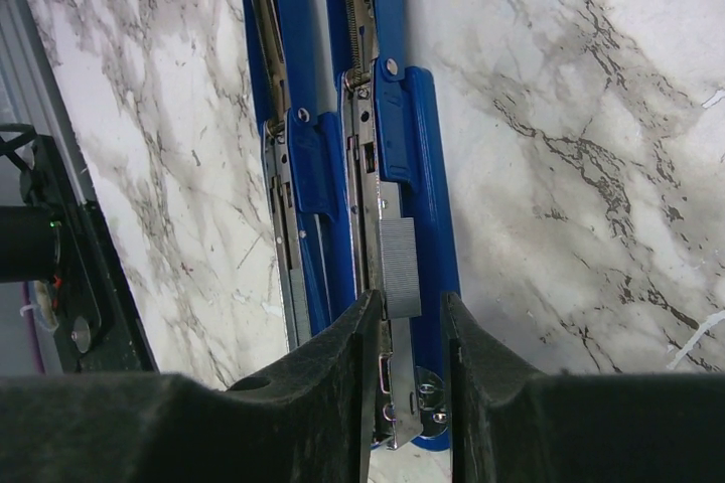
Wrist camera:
> Does the TCP fall short of the blue stapler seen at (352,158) after 2 cm along its heading? Return a boolean.
True
> How far laterally do the gripper fingers have to travel to be aligned with the blue stapler? Tell me briefly.
Best guess: 2.2 cm left.
